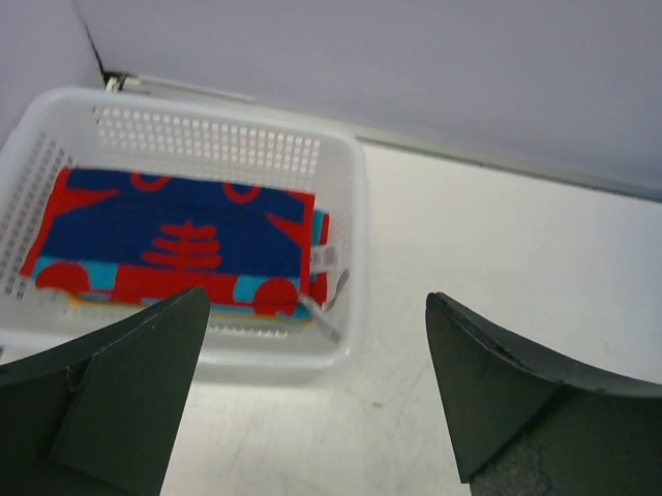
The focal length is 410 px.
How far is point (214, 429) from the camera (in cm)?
41.1
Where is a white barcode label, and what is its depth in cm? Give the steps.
Location: (323, 255)
Edges: (310, 259), (337, 259)
Apparent size = 337 - 310 = 27 px
Physical size: about 3.0 cm
Depth = focal length * physical size / apparent size = 410 * 3.0 / 27 = 45.6 cm
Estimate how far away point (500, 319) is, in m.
0.516
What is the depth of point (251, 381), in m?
0.435
